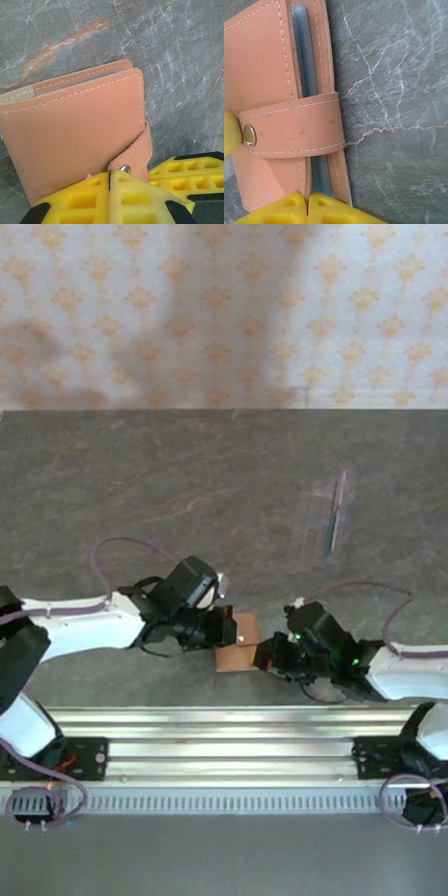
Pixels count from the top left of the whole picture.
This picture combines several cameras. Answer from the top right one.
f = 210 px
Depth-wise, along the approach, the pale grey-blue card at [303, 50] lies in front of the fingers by 1.8 centimetres.
